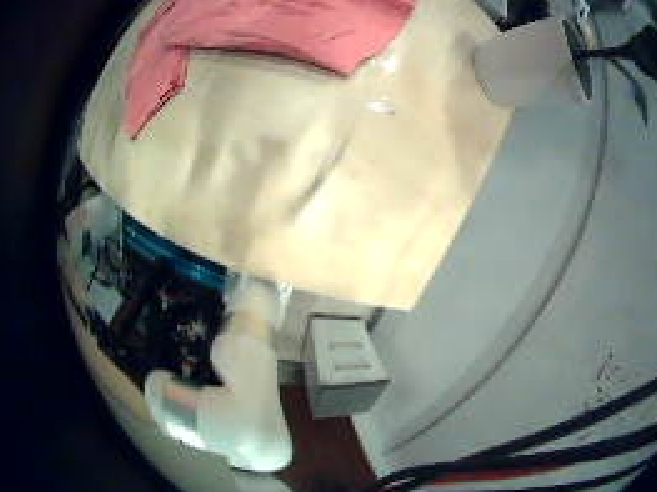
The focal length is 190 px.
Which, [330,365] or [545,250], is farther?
[330,365]

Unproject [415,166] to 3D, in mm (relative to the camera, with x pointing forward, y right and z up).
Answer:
(286, 148, 143)

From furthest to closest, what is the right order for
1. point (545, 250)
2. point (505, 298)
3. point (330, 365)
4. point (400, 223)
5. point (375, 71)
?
point (330, 365) > point (505, 298) > point (545, 250) > point (400, 223) > point (375, 71)

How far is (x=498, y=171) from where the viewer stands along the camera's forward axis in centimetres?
59.0

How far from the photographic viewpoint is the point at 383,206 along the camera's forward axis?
314 millimetres

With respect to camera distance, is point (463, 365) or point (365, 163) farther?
point (463, 365)

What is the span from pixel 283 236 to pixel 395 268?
8.95 inches

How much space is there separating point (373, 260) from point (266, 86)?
1.147ft

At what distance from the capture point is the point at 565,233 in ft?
0.95

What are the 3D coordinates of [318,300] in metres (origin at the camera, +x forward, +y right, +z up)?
(1.351, -0.081, -0.386)

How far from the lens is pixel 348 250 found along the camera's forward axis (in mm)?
345

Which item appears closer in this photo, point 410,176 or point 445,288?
point 410,176

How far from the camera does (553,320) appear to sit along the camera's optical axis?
295 millimetres

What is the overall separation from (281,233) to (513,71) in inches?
19.71

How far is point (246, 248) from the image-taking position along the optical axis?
0.33 meters

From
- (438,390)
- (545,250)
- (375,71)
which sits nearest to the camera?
(375,71)

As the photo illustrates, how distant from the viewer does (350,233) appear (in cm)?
33.1

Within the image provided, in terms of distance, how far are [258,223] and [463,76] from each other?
472 millimetres

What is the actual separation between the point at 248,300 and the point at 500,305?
80.8 centimetres

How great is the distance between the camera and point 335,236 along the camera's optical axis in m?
0.33

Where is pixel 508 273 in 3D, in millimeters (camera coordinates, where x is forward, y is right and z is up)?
(498, 670, -133)

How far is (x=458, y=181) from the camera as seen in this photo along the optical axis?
0.30 metres

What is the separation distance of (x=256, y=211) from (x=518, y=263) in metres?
0.84
